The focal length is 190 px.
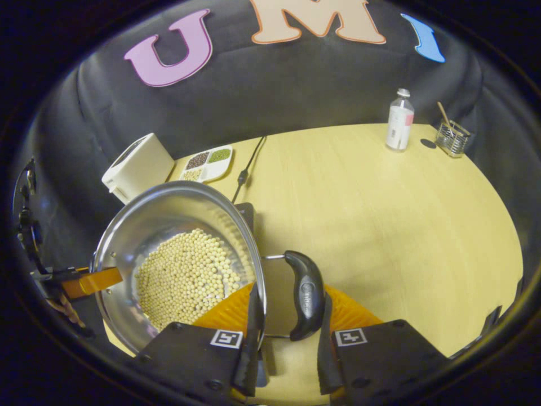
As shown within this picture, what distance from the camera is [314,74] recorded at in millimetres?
360

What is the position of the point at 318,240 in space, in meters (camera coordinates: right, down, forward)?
(0.080, 0.071, 0.287)

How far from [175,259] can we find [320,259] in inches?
8.73

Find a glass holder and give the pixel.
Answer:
(452, 138)

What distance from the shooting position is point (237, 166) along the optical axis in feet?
1.564

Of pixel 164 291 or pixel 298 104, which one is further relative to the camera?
pixel 298 104

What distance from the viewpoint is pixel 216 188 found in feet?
1.420

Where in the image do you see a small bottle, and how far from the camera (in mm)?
[399,121], 300 mm

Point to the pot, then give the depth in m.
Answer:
[160,217], 0.228 m

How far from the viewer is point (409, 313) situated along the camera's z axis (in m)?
0.157

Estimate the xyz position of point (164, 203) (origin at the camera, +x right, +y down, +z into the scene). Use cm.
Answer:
(-14.2, 0.0, 21.2)

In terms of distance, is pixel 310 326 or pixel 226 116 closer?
pixel 310 326

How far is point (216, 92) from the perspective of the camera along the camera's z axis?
0.399 metres

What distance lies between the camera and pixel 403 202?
285 mm

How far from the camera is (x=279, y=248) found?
0.295 metres

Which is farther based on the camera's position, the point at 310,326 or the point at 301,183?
the point at 301,183

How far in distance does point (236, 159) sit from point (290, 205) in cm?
24.8

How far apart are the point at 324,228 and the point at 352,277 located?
0.107 m

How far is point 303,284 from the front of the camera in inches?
4.26

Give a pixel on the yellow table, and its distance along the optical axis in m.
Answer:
[402, 225], 0.256 m

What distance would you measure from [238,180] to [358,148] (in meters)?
0.319
